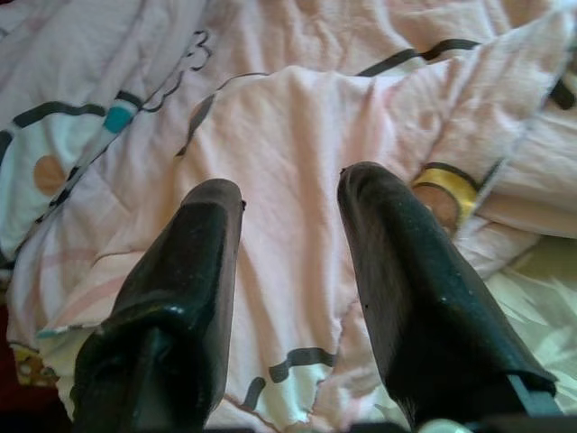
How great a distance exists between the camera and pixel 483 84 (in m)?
0.237

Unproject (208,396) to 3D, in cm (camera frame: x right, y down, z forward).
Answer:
(-1.4, 3.5, 6.8)

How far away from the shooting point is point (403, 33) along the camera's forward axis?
0.334 m

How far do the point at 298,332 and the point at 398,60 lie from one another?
25.3cm

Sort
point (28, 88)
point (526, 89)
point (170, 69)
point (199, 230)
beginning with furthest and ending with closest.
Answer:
point (170, 69), point (28, 88), point (526, 89), point (199, 230)

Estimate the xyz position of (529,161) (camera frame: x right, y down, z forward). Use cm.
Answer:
(16.1, -3.3, 23.3)

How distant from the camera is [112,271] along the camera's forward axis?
0.277 m

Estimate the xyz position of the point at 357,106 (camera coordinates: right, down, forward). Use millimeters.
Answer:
(53, -76, 258)

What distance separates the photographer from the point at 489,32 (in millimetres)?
311

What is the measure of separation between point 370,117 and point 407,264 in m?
0.213

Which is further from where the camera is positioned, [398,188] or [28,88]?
[28,88]

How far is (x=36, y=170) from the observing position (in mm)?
317

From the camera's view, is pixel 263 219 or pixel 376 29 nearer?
pixel 263 219

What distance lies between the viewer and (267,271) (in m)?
0.238

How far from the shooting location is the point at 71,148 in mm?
325

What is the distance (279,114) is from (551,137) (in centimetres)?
17.9

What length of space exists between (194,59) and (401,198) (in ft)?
1.148

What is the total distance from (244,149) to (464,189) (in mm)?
149

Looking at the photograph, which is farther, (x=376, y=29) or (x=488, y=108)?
(x=376, y=29)

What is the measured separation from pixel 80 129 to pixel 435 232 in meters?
0.343

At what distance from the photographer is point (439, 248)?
6.2 cm

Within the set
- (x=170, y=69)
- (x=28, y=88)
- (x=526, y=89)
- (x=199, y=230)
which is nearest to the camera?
(x=199, y=230)

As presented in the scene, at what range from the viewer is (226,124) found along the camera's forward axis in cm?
25.9
